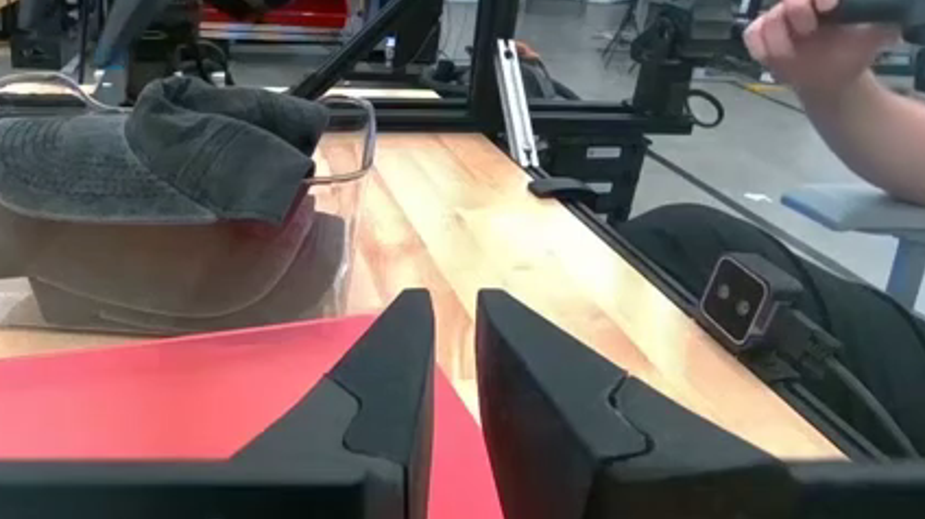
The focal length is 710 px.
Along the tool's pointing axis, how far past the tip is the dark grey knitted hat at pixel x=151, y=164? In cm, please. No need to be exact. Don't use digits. twenty-six centimetres
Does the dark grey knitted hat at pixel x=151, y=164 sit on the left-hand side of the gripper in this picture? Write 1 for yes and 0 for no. 1
